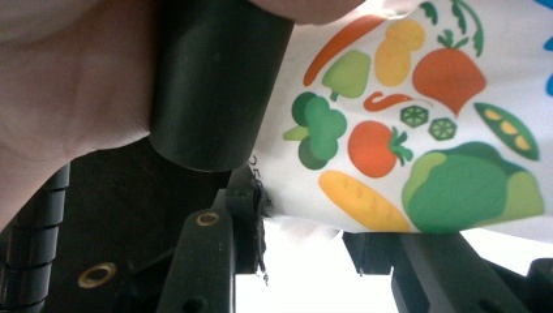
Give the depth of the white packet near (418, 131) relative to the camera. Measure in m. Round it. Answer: 0.07 meters
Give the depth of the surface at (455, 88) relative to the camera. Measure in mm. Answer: 64 millimeters
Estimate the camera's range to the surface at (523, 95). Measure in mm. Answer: 58 millimeters
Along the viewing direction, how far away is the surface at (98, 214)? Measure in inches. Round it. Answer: 33 inches
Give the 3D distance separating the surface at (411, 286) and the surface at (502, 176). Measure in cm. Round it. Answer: 3 centimeters
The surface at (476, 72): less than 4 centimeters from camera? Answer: No
